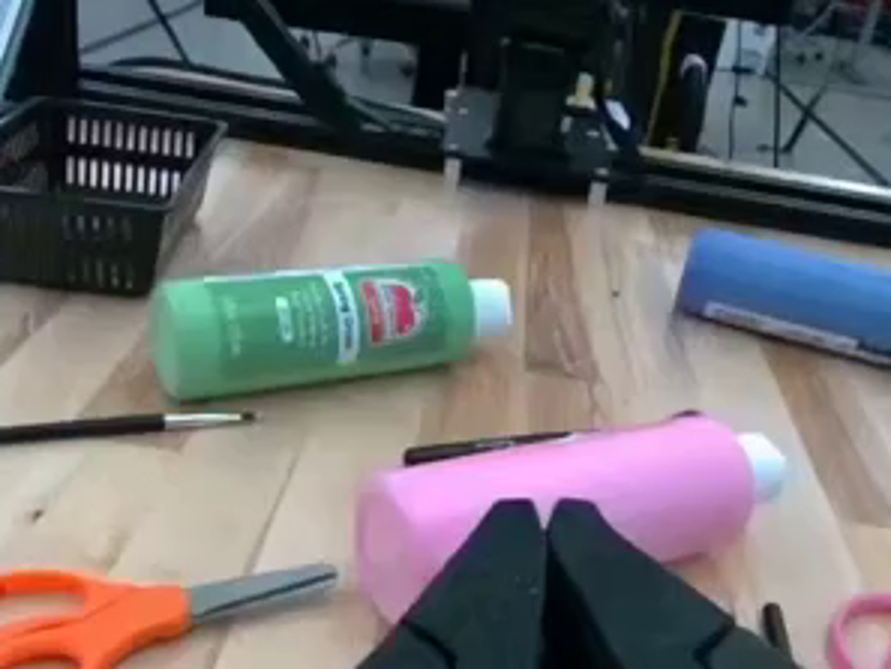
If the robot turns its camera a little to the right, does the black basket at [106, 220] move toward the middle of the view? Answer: No.
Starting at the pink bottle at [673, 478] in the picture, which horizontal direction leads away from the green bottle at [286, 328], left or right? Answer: Right.
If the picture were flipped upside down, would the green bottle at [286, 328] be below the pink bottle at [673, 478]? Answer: Yes.
